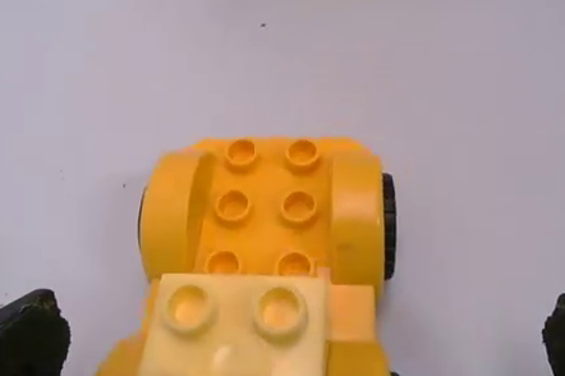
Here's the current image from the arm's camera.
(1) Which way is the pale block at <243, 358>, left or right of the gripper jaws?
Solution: left
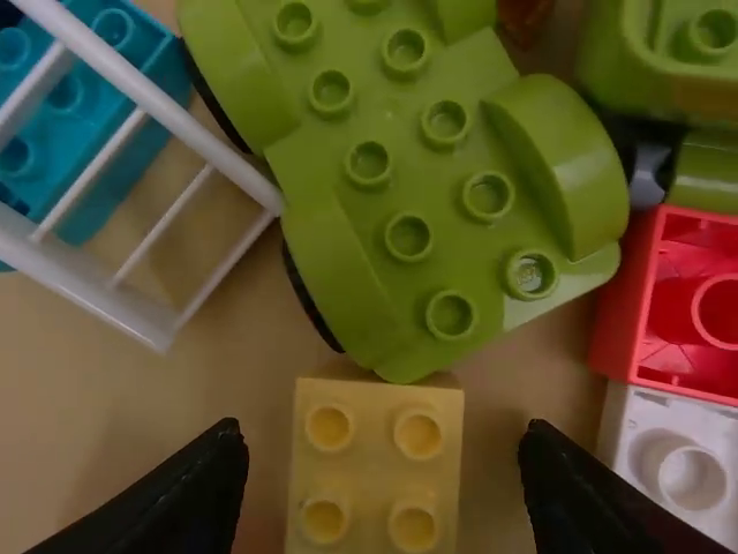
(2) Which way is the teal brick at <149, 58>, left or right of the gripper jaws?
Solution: left
